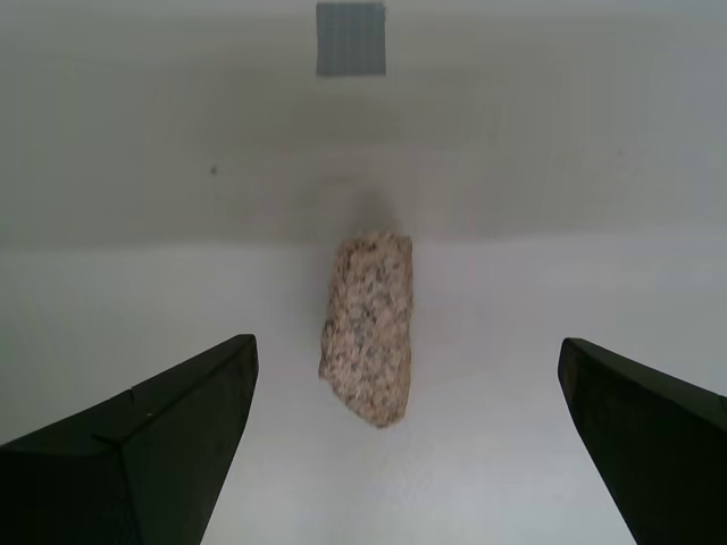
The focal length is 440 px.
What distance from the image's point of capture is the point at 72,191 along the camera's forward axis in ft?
0.511

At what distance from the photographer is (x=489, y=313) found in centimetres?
16.7

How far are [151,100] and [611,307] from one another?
18.6cm

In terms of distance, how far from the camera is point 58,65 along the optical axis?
0.500 ft

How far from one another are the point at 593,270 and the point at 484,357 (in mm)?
53

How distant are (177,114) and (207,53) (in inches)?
0.93

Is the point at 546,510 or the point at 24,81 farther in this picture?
the point at 546,510

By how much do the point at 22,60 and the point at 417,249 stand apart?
15.3 centimetres

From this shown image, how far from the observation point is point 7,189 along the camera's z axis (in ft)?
0.507

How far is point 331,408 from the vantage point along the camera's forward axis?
0.548 feet

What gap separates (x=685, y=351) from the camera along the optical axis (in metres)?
0.172

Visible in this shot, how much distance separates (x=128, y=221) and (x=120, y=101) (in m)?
0.042

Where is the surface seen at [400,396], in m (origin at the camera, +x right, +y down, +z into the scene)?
(0.010, 0.041, 0.152)

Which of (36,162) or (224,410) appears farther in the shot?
(36,162)

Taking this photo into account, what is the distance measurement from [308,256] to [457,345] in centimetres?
6.5

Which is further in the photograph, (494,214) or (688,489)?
(494,214)

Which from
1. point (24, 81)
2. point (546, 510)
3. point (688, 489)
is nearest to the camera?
point (688, 489)

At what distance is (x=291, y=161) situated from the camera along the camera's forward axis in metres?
0.159

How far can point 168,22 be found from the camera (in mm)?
153

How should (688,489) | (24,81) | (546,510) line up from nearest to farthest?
(688,489) → (24,81) → (546,510)

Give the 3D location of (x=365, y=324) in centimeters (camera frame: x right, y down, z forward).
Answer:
(-0.2, 1.4, 13.2)

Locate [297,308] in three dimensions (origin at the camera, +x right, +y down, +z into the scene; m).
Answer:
(-0.028, 0.011, 0.163)

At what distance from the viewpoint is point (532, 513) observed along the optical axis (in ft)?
0.574
